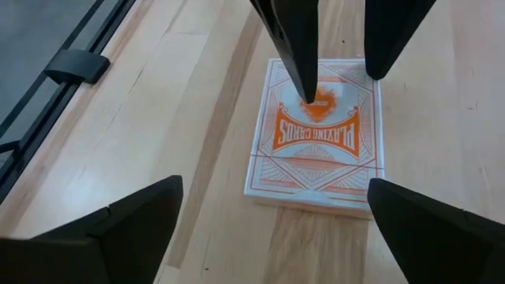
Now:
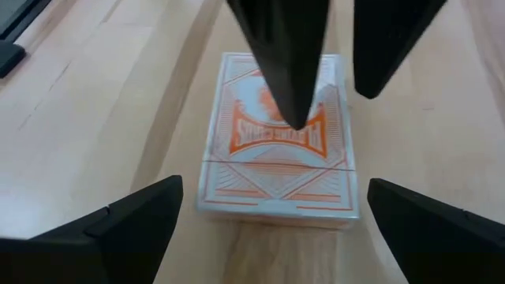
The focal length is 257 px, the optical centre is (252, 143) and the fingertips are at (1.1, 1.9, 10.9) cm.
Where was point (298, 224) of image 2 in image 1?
[330, 212]
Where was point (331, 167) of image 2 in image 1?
[362, 165]
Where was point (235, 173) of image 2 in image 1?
[277, 167]
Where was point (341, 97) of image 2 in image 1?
[376, 100]
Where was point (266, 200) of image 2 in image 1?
[302, 190]
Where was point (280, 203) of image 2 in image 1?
[314, 193]
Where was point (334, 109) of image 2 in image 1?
[369, 112]
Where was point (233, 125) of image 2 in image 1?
[276, 125]
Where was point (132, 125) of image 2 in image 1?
[193, 122]
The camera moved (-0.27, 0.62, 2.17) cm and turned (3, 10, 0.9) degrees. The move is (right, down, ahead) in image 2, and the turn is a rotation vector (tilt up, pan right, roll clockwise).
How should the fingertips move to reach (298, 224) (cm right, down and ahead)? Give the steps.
Same point in image 1: (330, 212)
Lens distortion: small
With the camera's turn undone = (330, 212) rotated by (-3, -10, -0.9) degrees = (285, 223)
Disparity in x = 285 - 298 = -13 px
Pixels from centre = 285 - 252 = 33 px
Depth = (focal length * move right - pixels from centre * move ahead) / disparity = (257 * (-0.27) - 33 * 2.17) / (-13) = (-69.39 - 71.61) / (-13) = -141 / (-13) = 10.8 cm
Right of the camera = (x - centre x) * depth / focal length = (298 - 252) * 10.8 / 257 = 1.9 cm
Down from the camera = (y - centre y) * depth / focal length = (224 - 143) * 10.8 / 257 = 3.4 cm
From the fingertips = (right, down, depth) - fingertips = (1.9, 3.4, 10.8) - (1.1, 1.9, 10.9) = (0.8, 1.5, -0.1) cm
If I closed now, would that point be between the fingertips? maybe
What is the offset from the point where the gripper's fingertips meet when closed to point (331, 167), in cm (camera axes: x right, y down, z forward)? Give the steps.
Same point in image 1: (362, 165)
Lens distortion: small
With the camera's turn undone = (362, 165) rotated by (-3, -10, -0.9) degrees = (313, 176)
Disparity in x = 313 - 331 = -18 px
Pixels from centre = 313 - 252 = 61 px
Depth = (focal length * move right - pixels from centre * move ahead) / disparity = (257 * (-0.27) - 61 * 2.17) / (-18) = (-69.39 - 132.37) / (-18) = -201.76 / (-18) = 11.2 cm
Right of the camera = (x - centre x) * depth / focal length = (331 - 252) * 11.2 / 257 = 3.4 cm
Down from the camera = (y - centre y) * depth / focal length = (167 - 143) * 11.2 / 257 = 1.0 cm
From the fingertips = (right, down, depth) - fingertips = (3.4, 1.0, 11.2) - (1.1, 1.9, 10.9) = (2.3, -0.9, 0.3) cm
If I closed now, would that point be between the fingertips? maybe
